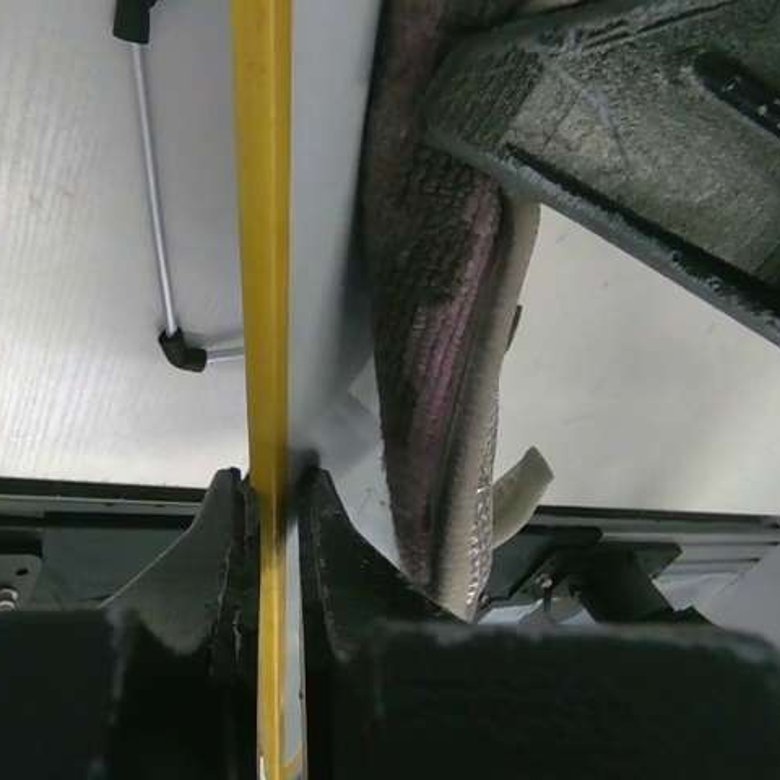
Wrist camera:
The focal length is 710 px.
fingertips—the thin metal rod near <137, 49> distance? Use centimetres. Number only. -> 15.1
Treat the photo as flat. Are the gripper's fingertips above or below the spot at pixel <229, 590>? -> above
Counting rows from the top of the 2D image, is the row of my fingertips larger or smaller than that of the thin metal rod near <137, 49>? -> larger
